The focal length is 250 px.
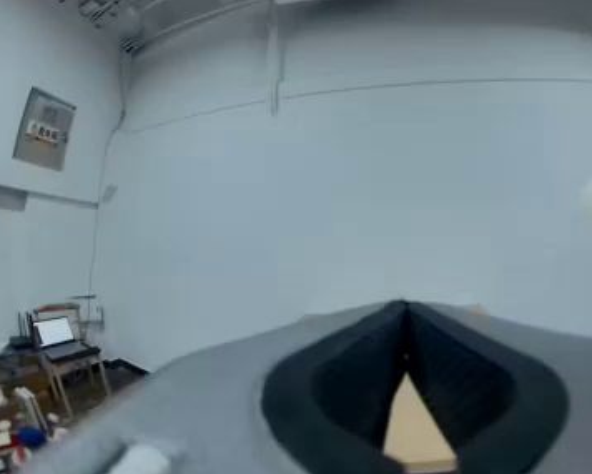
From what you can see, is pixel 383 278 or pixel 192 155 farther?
pixel 192 155

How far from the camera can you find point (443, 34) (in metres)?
1.086

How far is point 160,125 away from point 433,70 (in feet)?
6.738

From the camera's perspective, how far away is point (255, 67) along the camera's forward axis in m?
1.583

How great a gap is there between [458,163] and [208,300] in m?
1.729

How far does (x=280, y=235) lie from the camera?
151.6cm

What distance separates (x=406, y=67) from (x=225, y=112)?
4.133ft

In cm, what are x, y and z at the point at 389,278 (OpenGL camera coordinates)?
(48.2, -23.6, -128.8)

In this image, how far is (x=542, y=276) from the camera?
0.950 metres

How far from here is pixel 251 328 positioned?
5.258 ft

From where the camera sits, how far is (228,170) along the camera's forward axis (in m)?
1.648

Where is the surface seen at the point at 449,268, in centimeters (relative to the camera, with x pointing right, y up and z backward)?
(78.0, -20.0, -116.0)

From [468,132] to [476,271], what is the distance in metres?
0.796

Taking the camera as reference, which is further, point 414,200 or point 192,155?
point 192,155

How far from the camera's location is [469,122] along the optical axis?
1060 millimetres

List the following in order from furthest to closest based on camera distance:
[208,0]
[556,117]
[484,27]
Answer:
[208,0]
[484,27]
[556,117]

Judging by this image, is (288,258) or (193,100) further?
(193,100)

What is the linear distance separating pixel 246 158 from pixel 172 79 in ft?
3.700

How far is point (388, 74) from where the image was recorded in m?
1.228

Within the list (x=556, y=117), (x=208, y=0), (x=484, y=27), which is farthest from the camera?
(x=208, y=0)

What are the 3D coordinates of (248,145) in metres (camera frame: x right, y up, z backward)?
(-0.323, 0.564, -1.593)

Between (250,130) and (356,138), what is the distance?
0.707 meters

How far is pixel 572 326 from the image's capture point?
2.883ft
